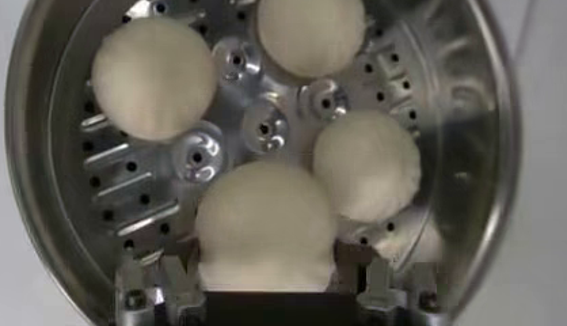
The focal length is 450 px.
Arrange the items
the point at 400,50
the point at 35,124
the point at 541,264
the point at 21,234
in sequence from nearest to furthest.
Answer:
the point at 35,124, the point at 400,50, the point at 21,234, the point at 541,264

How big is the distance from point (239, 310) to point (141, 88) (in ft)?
0.449

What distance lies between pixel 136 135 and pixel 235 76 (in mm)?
80

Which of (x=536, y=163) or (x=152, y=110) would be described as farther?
(x=536, y=163)

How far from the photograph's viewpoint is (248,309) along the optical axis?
16.1cm

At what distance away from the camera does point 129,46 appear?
0.782 ft

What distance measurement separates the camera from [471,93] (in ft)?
0.948

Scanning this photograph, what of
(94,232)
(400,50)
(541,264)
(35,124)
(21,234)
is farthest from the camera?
(541,264)

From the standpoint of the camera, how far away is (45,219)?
212mm

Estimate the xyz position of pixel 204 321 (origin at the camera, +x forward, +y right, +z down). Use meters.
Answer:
(0.152, -0.028, 0.054)

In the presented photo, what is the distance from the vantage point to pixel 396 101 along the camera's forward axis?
32.2 cm

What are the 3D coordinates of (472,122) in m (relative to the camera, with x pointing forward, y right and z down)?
(0.291, 0.119, -0.026)

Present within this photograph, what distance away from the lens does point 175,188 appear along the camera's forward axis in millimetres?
287

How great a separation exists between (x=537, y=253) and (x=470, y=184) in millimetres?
320

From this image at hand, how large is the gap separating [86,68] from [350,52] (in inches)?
6.72

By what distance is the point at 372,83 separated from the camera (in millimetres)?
319

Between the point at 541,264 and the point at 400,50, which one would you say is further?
the point at 541,264

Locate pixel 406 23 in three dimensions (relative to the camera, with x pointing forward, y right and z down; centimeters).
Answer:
(31.7, 8.6, -9.8)

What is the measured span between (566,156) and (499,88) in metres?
0.349

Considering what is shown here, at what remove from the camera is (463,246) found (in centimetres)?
27.6

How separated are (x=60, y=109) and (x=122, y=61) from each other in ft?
0.177

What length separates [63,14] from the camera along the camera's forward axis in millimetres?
233

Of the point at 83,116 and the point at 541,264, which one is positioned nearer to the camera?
the point at 83,116
